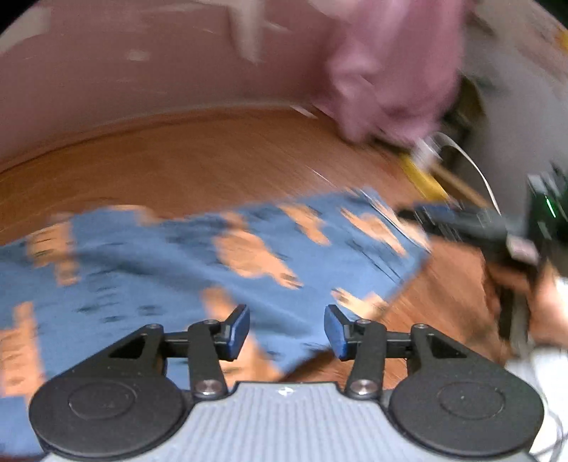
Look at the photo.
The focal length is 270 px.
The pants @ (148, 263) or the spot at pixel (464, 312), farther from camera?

The spot at pixel (464, 312)

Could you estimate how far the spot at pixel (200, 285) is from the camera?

Approx. 0.216 m

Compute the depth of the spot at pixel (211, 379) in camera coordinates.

Approx. 0.061 m

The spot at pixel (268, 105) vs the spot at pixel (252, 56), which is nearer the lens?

The spot at pixel (252, 56)

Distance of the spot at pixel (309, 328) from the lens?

Approx. 0.219 m

